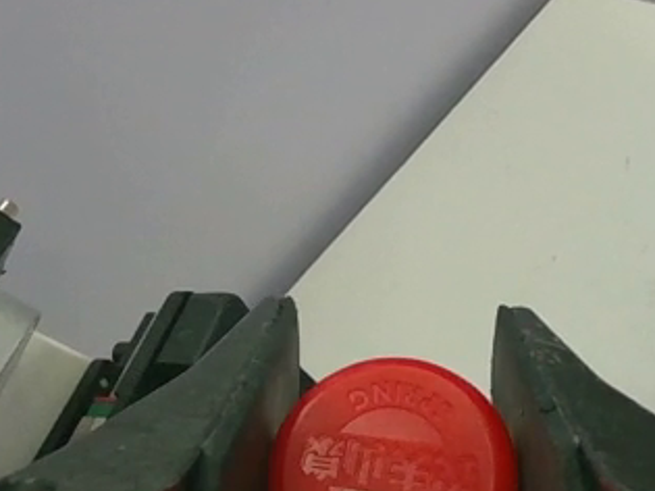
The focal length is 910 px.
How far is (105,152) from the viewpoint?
652 mm

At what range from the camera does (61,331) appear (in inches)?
27.01

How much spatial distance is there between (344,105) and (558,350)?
69.7cm

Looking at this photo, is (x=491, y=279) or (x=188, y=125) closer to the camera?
(x=188, y=125)

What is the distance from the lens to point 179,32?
2.144 ft

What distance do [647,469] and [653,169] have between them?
2.385 feet

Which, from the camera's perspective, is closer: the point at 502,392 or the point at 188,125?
the point at 502,392

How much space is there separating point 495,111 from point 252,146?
259 mm

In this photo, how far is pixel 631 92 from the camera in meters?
0.813

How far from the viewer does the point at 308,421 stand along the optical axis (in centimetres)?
11.5

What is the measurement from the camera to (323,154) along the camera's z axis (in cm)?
80.3

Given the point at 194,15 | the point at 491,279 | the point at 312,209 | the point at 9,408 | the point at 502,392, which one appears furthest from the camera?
the point at 312,209

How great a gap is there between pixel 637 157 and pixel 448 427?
71.4cm

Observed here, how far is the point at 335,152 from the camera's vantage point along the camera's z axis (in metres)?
0.813

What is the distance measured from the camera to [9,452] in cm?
18.1

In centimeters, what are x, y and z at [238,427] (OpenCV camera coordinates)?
(-0.9, 1.9, 9.6)

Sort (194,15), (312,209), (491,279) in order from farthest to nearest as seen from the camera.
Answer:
(312,209) > (491,279) > (194,15)

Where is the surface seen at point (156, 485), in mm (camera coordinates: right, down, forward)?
(-14, 20, 77)

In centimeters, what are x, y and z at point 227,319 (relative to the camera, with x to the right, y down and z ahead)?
(-2.2, 1.7, 21.3)

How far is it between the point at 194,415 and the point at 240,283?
70.0 cm

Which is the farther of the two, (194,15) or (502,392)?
(194,15)

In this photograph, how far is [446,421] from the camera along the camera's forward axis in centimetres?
11.1

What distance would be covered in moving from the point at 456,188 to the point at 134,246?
298 mm
